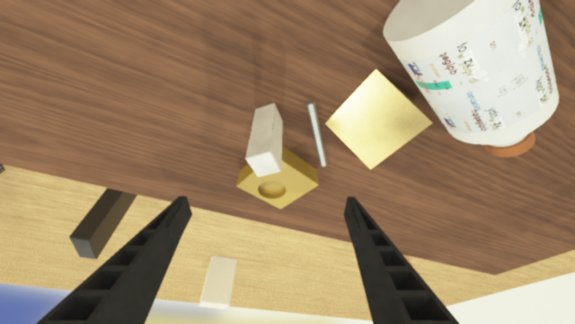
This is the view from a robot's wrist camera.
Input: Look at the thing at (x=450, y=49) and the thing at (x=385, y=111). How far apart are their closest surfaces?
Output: 0.5 centimetres.
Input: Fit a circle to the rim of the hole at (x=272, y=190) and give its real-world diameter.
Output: 3.1 centimetres.
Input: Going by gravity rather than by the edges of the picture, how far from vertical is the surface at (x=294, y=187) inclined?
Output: 90 deg.
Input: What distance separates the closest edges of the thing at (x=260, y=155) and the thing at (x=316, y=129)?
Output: 2.5 centimetres.
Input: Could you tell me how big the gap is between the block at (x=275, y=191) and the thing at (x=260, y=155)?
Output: 1.8 centimetres.
